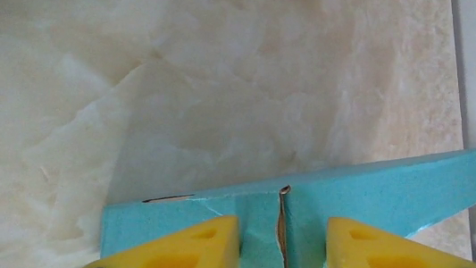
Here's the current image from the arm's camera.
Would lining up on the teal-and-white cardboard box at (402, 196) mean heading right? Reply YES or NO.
YES.

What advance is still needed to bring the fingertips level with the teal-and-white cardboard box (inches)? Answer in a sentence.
Only counting the approach direction, the teal-and-white cardboard box is forward of the fingertip plane by 1.3 inches.

